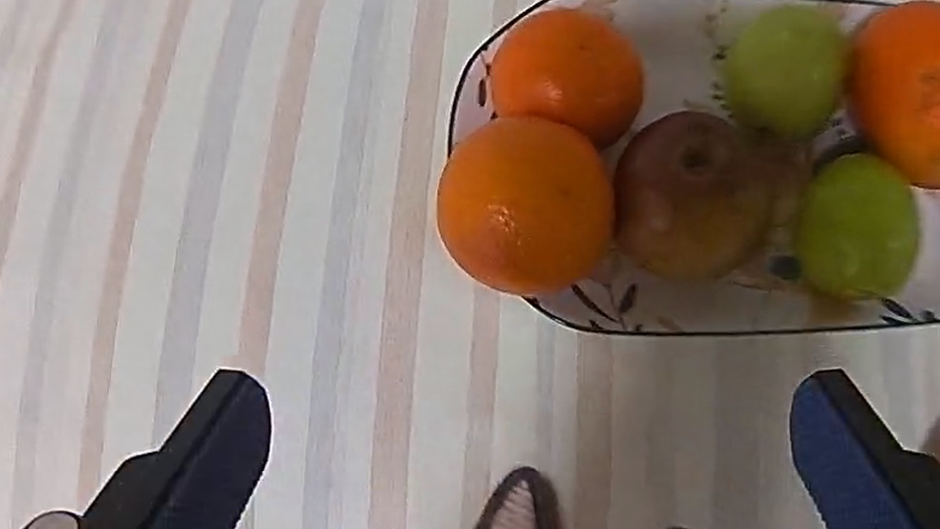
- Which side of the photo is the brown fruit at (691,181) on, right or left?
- Right
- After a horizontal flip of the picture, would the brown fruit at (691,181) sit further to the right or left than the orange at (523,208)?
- Left
